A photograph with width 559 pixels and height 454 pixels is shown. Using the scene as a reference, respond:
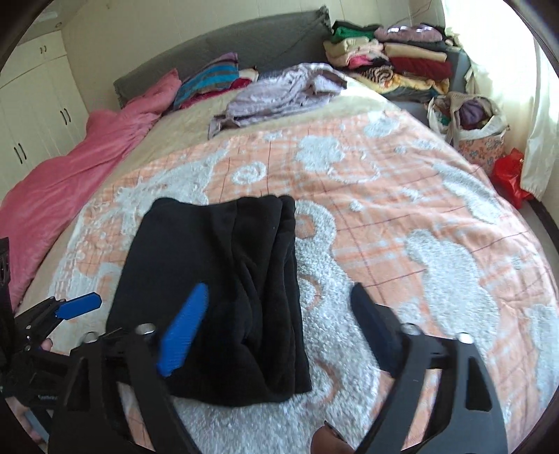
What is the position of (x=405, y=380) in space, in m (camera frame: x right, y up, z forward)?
(0.037, -0.044, 0.042)

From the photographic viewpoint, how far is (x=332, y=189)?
0.961ft

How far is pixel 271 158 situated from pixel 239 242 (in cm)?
26.0

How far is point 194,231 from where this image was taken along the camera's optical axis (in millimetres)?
221

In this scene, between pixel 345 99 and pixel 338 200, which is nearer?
pixel 338 200

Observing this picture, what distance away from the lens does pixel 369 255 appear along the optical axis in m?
0.211

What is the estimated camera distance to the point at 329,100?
628mm

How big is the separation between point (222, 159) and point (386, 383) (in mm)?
469

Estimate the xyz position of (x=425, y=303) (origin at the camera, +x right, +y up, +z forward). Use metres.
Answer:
(0.136, -0.069, 0.155)

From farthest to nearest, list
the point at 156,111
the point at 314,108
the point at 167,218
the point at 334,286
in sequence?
the point at 156,111 → the point at 314,108 → the point at 167,218 → the point at 334,286

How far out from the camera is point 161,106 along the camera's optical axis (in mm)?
1268

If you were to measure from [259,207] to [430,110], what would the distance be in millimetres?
1378

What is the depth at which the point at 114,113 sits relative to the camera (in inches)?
42.63

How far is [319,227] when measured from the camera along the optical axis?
0.252 meters

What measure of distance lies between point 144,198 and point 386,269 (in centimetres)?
48.9

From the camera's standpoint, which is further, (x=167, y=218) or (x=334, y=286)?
(x=167, y=218)

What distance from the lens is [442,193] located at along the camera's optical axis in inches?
9.42

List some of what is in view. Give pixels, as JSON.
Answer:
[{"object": "full laundry basket", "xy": [472, 126]}]
